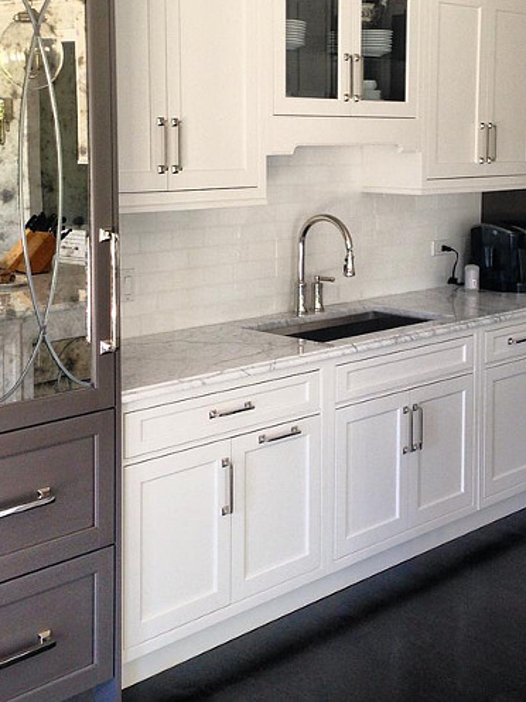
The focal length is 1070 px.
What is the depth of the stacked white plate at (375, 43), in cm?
395.5
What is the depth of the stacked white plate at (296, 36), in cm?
364.6
